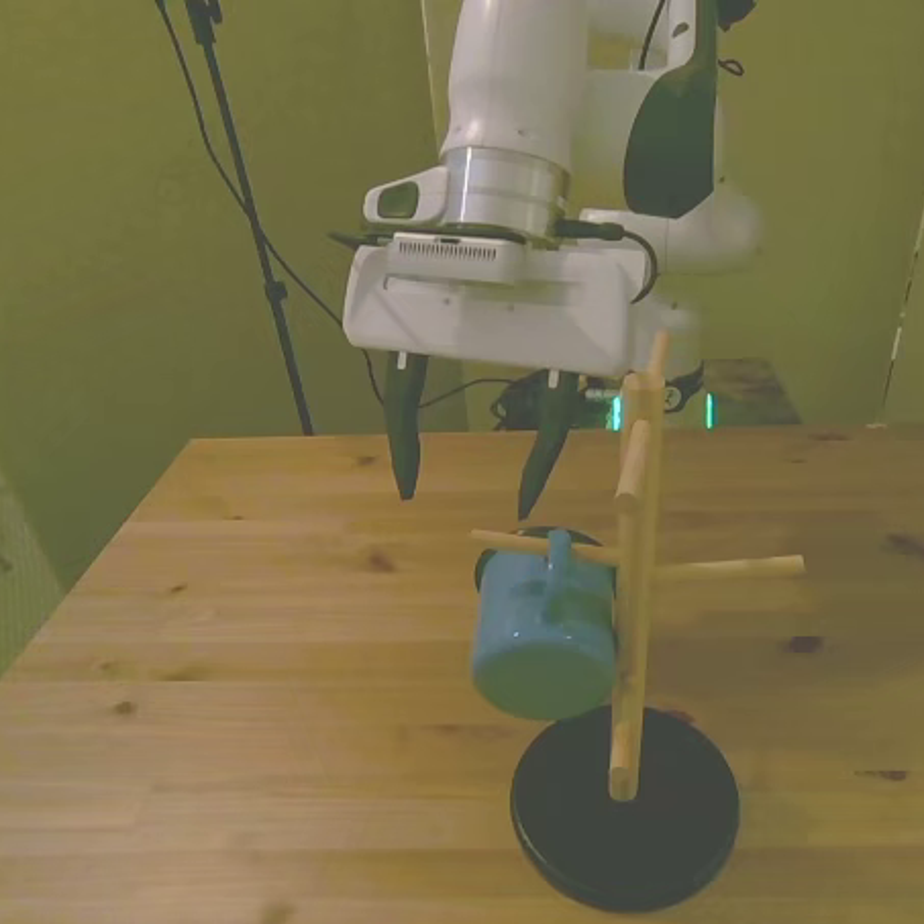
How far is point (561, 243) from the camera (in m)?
0.500
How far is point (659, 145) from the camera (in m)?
0.536
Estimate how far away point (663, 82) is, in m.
0.539
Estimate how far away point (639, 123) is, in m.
0.538
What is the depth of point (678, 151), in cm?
53.6
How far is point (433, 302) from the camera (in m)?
0.526
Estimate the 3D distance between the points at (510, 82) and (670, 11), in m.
0.228
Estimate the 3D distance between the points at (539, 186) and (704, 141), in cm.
13.1
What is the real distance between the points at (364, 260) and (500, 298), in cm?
10.1
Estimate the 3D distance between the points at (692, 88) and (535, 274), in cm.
17.0
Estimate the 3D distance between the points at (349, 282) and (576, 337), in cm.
16.3
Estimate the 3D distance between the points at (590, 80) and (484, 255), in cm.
16.2
